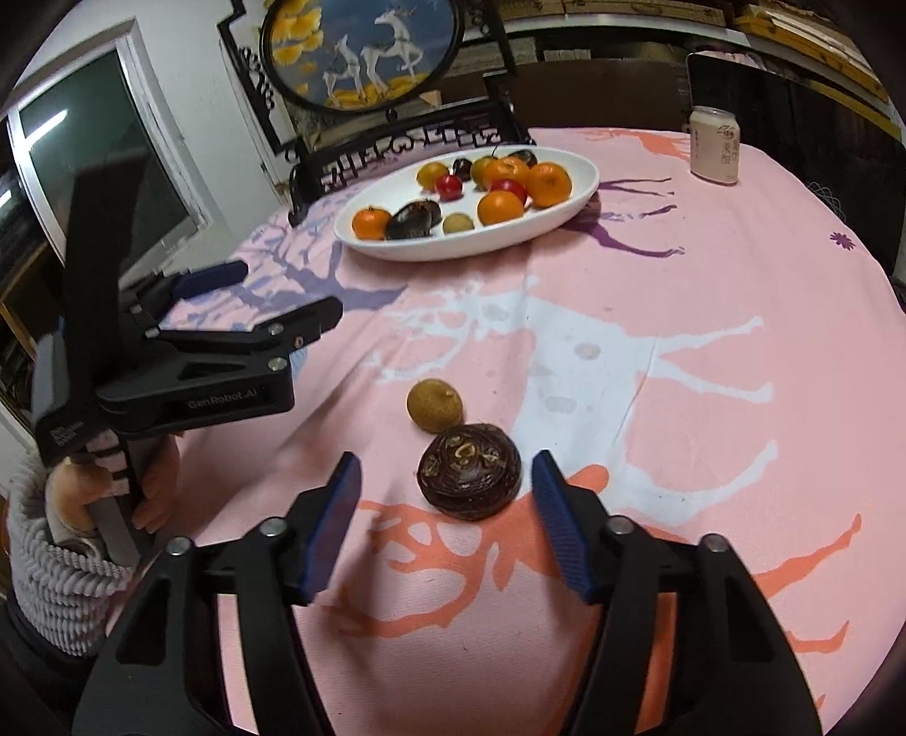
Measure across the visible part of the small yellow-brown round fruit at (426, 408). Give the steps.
Actual size ~ 2.4 cm
Edges: (409, 416), (458, 394)
Size in pixels = sqrt((458 - 409)**2 + (416 - 394)**2) = 54 px
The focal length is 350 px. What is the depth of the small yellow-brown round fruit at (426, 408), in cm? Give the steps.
Distance = focal length * actual size / size in pixels = 350 * 2.4 / 54 = 15.6 cm
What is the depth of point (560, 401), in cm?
15.6
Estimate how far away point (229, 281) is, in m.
0.203
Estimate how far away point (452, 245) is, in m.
0.219
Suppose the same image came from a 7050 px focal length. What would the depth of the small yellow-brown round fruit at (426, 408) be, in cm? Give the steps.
Distance = focal length * actual size / size in pixels = 7050 * 2.4 / 54 = 313.3 cm
